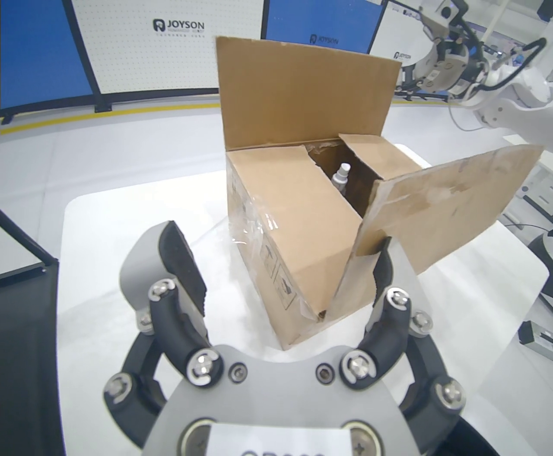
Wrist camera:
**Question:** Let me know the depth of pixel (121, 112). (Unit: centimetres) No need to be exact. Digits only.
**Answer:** 172

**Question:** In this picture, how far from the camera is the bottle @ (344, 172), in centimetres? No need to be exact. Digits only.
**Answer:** 33

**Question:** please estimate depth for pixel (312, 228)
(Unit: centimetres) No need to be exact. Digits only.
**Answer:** 21

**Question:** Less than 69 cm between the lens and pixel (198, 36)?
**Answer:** no

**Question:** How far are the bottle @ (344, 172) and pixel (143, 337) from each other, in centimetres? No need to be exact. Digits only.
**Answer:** 32

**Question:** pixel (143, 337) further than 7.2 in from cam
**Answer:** no

